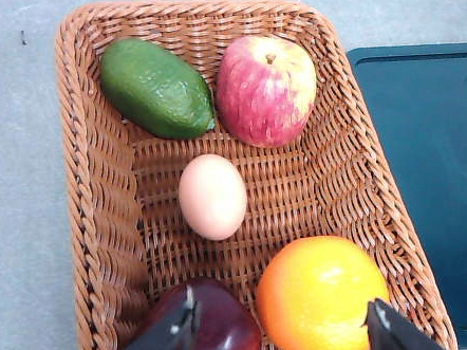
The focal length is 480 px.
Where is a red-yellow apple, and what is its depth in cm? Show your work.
Pixel: (266, 86)
Endpoints: (263, 146), (268, 37)
Apparent size = sqrt((268 - 263)^2 + (146 - 37)^2) = 109 px
Real size: about 7.5 cm
Distance from the camera = focal length * real size / apparent size = 480 * 7.5 / 109 = 33.0 cm
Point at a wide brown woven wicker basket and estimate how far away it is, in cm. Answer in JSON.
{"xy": [328, 183], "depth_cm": 35.3}
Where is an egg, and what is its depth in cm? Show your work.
Pixel: (212, 191)
Endpoints: (212, 154), (212, 239)
Apparent size = 239 - 154 = 85 px
Real size: about 5.6 cm
Distance from the camera = focal length * real size / apparent size = 480 * 5.6 / 85 = 31.6 cm
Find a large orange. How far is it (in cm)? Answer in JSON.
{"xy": [318, 284], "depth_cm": 26.4}
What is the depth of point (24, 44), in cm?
38.3
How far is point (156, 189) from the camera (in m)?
0.34
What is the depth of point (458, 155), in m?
0.41
